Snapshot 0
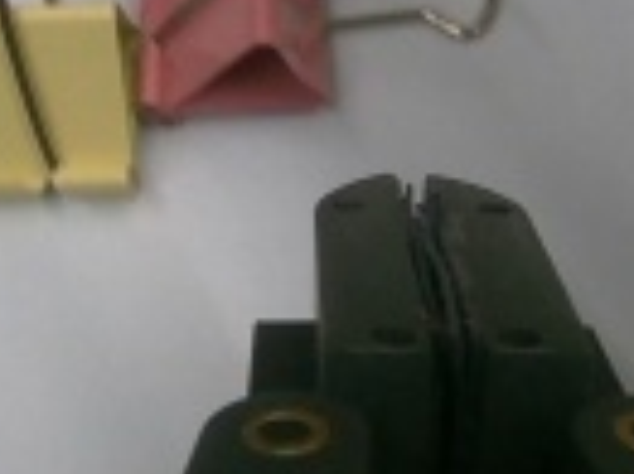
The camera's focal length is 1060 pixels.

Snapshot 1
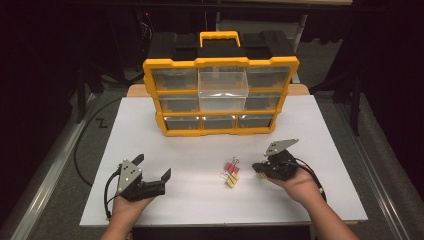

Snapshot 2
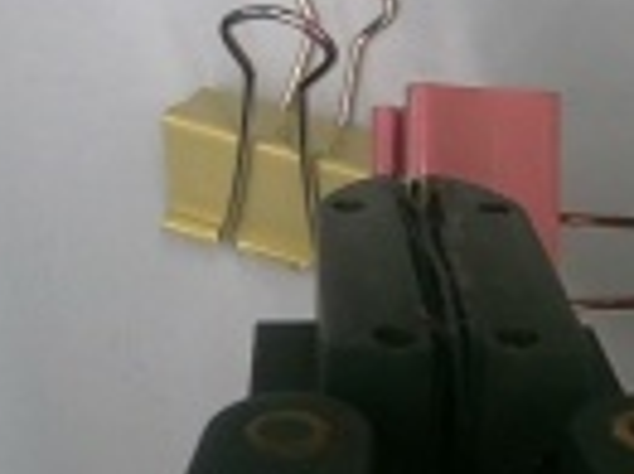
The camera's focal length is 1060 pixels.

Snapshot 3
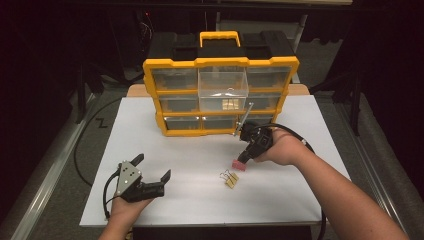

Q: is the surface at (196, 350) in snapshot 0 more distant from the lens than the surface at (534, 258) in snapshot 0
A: Yes.
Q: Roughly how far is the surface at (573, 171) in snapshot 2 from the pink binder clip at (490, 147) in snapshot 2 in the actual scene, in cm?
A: 4.8 cm.
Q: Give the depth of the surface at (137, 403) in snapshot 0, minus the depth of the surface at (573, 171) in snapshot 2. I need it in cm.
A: -4.1 cm.
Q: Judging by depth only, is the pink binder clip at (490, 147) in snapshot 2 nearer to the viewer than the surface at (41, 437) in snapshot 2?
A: Yes.
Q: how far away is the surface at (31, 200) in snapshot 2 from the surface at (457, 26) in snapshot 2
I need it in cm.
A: 8.8 cm.
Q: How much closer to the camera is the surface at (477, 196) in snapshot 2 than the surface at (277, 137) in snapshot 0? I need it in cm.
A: 3.3 cm.
